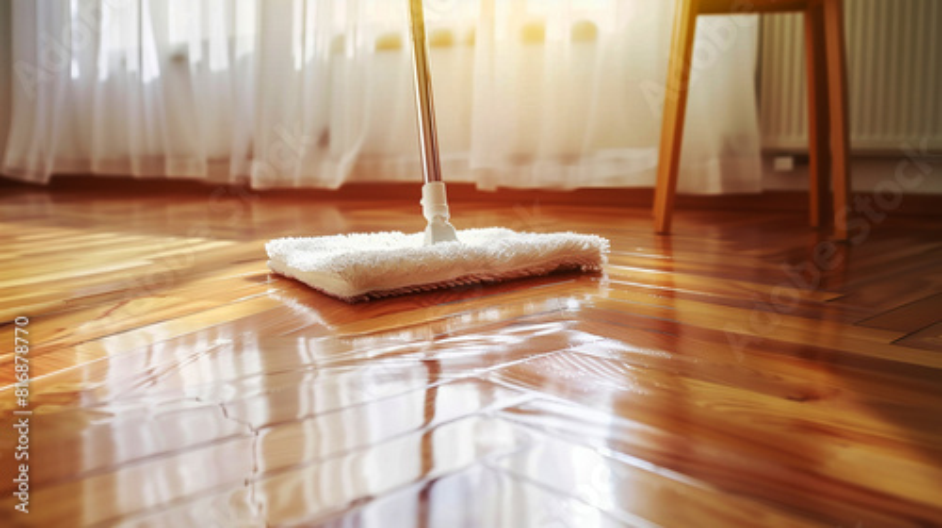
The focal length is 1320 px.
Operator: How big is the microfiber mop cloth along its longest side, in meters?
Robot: Around 0.40 m.
